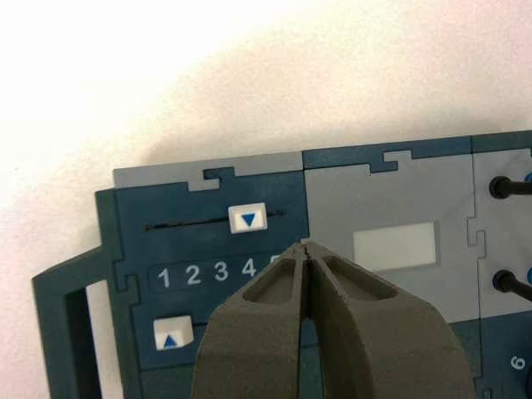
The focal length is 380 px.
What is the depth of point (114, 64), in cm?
26.8
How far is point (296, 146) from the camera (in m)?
0.289
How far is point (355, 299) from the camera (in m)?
0.090
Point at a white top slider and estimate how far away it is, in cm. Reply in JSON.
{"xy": [246, 217], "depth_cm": 19.4}
